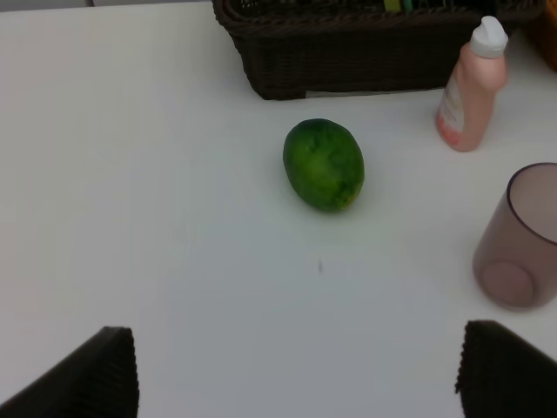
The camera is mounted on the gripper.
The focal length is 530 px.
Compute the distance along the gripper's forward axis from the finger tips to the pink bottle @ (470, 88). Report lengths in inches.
approx. 13.4 in
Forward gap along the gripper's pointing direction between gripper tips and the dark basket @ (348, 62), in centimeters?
approx. 40.8 cm
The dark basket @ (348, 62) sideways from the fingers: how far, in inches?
2.4 in right
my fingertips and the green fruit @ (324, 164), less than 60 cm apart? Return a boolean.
true
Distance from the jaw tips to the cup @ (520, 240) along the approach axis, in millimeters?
approx. 199 mm
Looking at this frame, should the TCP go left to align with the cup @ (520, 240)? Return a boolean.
false
